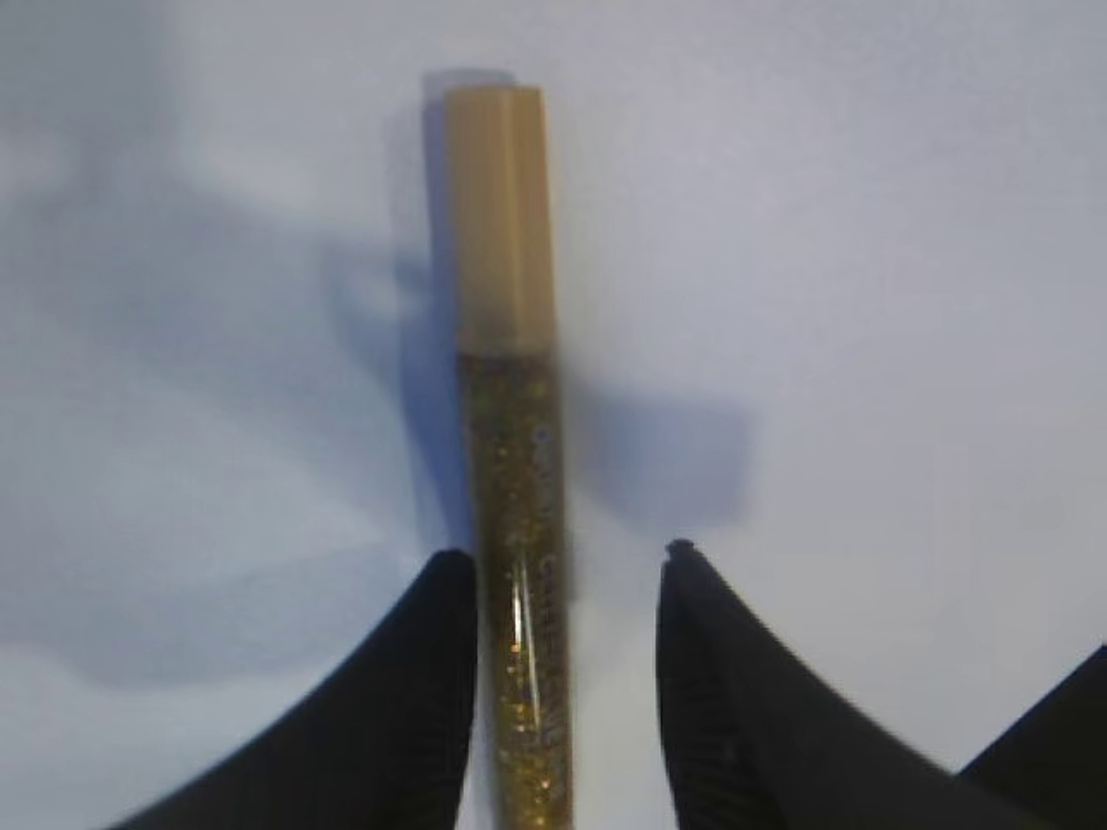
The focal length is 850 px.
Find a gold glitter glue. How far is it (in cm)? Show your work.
Pixel: (514, 519)
Endpoints: (470, 459), (563, 454)
Size in pixels = √((563 - 470)² + (459 - 454)²) = 93 px
True size ≈ 1.3 cm
Depth = focal length · true size / size in pixels = 850 · 1.3 / 93 = 11.9 cm
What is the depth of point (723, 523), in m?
0.138
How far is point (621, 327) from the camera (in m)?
0.123
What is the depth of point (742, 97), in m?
0.114
